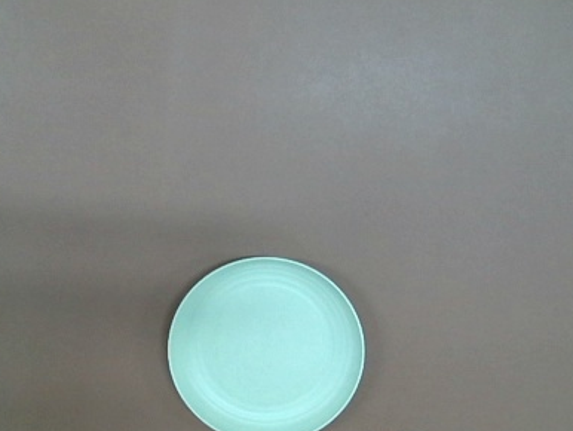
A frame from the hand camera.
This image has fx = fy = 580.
point column 172, row 289 depth value - 0.657m
point column 74, row 372 distance from viewpoint - 0.671m
point column 37, row 167 distance from lens - 0.637m
point column 82, row 2 depth (from camera) - 0.613m
point column 386, row 235 depth estimate - 0.648m
depth reading for point column 472, row 244 - 0.650m
point column 70, row 278 depth - 0.655m
